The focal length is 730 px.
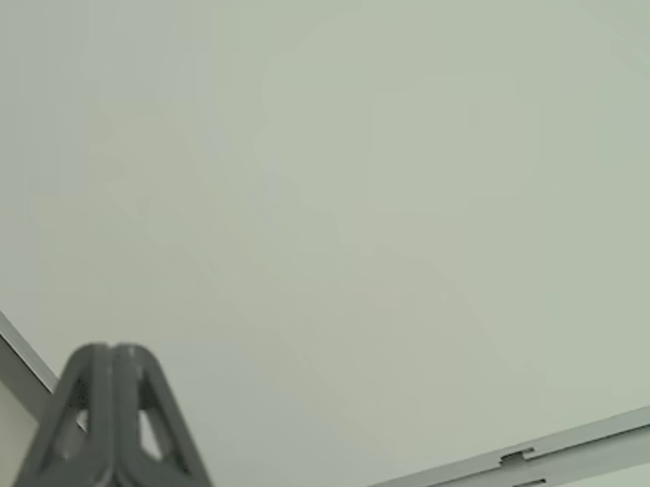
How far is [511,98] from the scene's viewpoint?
2.287 ft

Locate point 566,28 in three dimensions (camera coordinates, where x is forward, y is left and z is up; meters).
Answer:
(0.673, -0.179, 0.162)

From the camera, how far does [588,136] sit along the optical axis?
0.719 metres

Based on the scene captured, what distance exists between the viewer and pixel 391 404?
84.6 centimetres

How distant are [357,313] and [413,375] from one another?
0.105 meters

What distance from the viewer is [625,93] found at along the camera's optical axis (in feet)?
2.306

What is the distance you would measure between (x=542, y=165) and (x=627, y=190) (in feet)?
0.261

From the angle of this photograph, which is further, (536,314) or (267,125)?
(536,314)

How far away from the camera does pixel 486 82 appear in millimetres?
688

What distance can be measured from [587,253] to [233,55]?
382mm

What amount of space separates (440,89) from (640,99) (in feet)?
0.518

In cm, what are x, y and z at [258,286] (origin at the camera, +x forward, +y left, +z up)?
(75.5, 6.5, -4.2)

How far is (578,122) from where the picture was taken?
71.2 centimetres

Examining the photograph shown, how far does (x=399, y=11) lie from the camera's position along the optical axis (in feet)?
2.137

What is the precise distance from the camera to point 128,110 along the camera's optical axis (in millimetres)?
654

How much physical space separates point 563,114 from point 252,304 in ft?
1.025

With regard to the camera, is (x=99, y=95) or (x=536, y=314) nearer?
(x=99, y=95)

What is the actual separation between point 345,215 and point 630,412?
15.84 inches

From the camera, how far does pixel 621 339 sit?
0.832 metres

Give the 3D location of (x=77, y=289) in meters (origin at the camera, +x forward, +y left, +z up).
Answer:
(0.730, 0.252, -0.041)

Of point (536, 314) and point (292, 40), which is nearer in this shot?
point (292, 40)
